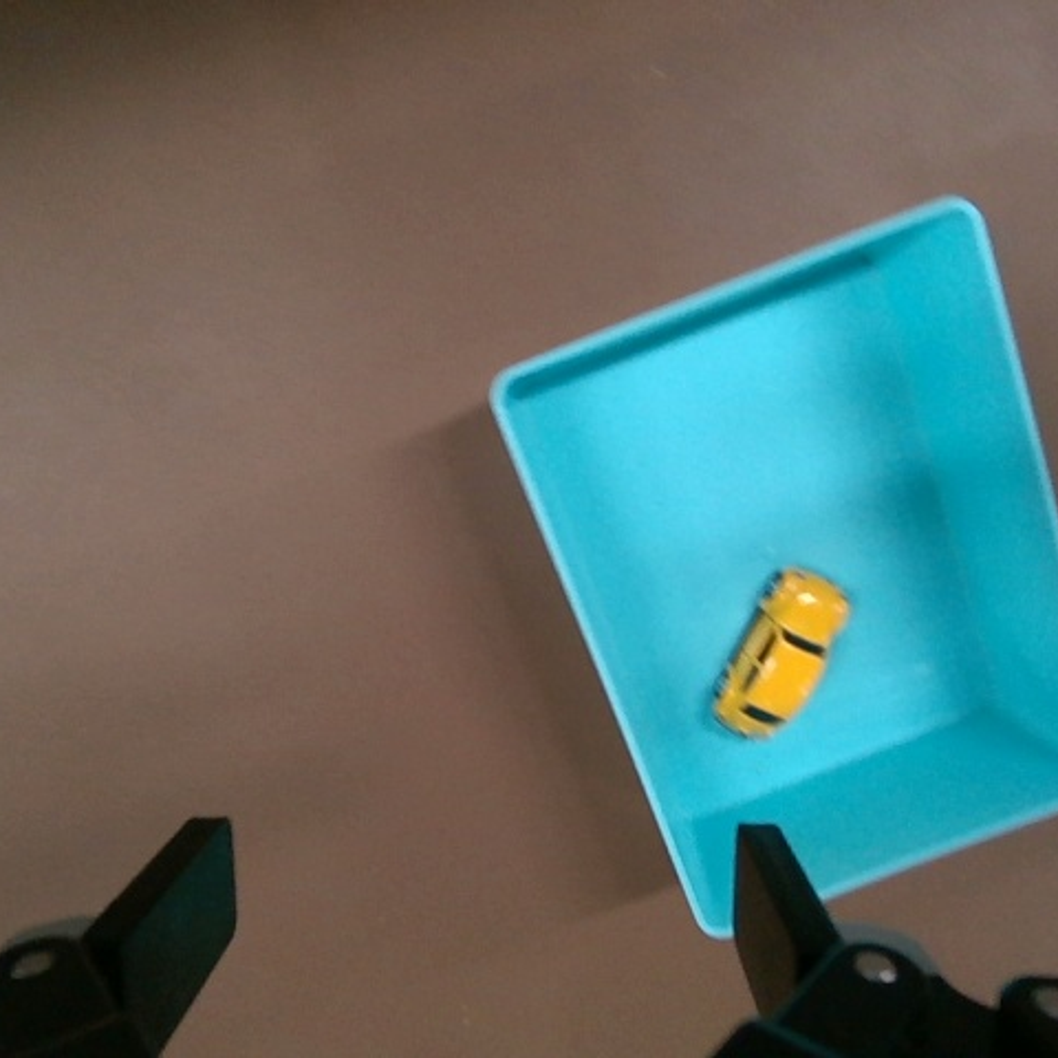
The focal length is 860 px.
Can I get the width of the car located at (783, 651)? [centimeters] 4.8
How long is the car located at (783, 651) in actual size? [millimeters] 108
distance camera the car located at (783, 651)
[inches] 19.7
